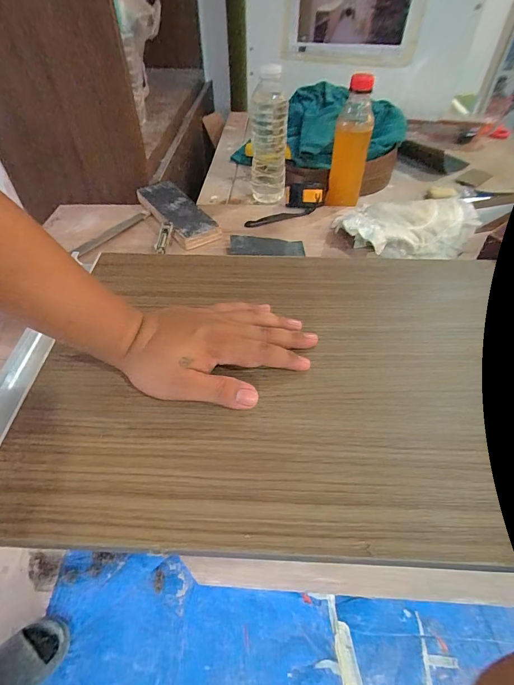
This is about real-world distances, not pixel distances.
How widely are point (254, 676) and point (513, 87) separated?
2.715 meters

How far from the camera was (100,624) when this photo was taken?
830mm

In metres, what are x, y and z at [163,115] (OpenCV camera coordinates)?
(-0.206, -0.502, 0.808)

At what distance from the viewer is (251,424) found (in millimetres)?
302

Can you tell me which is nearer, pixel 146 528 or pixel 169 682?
pixel 146 528

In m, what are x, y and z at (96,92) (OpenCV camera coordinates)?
(-0.244, -0.381, 0.558)

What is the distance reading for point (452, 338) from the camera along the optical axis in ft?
1.176

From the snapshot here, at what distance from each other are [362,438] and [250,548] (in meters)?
0.119

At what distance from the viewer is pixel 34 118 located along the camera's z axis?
61.2cm

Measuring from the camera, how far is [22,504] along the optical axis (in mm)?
263

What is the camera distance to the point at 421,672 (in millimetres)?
785

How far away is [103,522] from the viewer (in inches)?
10.05

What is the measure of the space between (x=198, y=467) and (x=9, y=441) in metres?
0.156

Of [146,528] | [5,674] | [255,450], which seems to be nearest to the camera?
[146,528]

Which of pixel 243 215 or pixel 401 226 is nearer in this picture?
pixel 401 226

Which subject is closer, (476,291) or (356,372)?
(356,372)

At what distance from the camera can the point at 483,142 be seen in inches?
30.99

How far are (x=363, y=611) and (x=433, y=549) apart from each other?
2.593 ft

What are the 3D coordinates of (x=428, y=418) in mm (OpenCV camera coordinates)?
(144, 63, 306)

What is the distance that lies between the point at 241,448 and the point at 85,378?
0.157m

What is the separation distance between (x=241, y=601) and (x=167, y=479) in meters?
0.753

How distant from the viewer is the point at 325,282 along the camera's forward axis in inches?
16.30

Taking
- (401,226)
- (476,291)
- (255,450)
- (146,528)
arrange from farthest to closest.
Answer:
(401,226)
(476,291)
(255,450)
(146,528)
